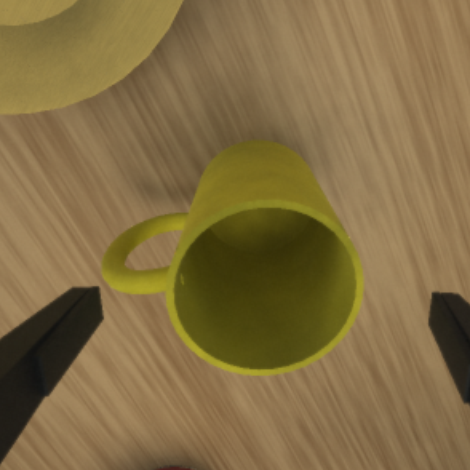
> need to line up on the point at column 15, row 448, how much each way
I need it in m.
I'd say 0.189 m left and 0.190 m down.
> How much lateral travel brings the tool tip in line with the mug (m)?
Something like 0.018 m left.
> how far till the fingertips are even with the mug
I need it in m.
The mug: 0.113 m.
